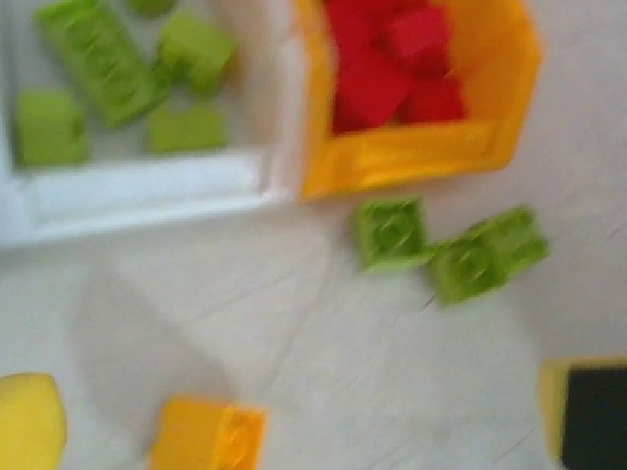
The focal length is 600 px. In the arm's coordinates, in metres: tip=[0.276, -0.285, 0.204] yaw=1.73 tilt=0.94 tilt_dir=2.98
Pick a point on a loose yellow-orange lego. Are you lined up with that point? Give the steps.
Loose yellow-orange lego: pixel (209, 441)
Spot straight below the gripper: (198, 427)
Gap right in the picture: about 0.004 m
Gap up in the picture: about -0.006 m
Picture right, in the arm's axes = (cos(yaw), sin(yaw)) = (cos(1.73), sin(1.73)) = (-0.159, 0.987)
Picture up, in the arm's axes = (-sin(yaw), cos(yaw)) = (-0.987, -0.159)
Move = gap right * picture right + gap up * picture up = 0.004 * (-0.159, 0.987) + (-0.006) * (-0.987, -0.159) = (0.005, 0.005) m
New position = tip + move = (0.276, -0.285) + (0.005, 0.005) = (0.281, -0.280) m
Length of the move = sqrt(0.005^2 + 0.005^2) = 0.007 m
Lined up (within 0.02 m)? 0.007 < 0.02, so yes
